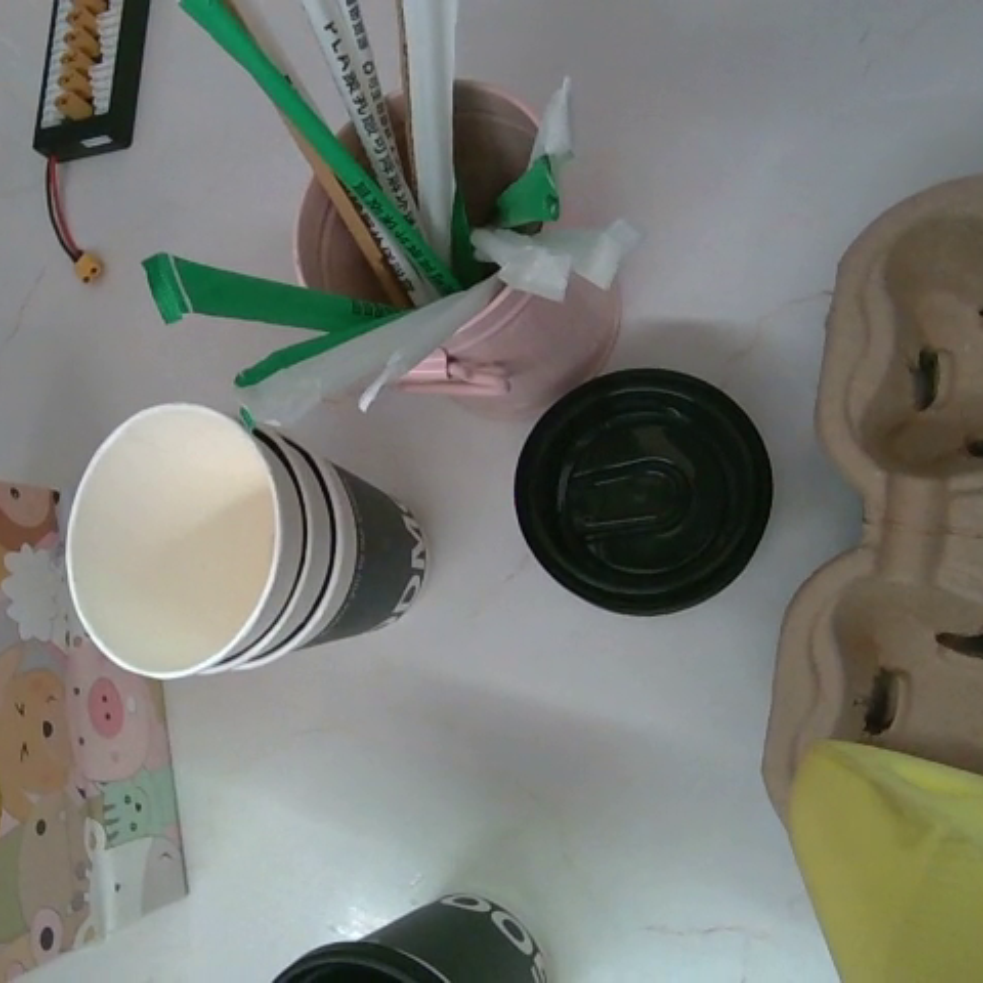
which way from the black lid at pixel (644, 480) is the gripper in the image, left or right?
left
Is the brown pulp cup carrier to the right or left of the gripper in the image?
right
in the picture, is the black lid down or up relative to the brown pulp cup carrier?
up
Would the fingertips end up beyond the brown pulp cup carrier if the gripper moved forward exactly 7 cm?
no
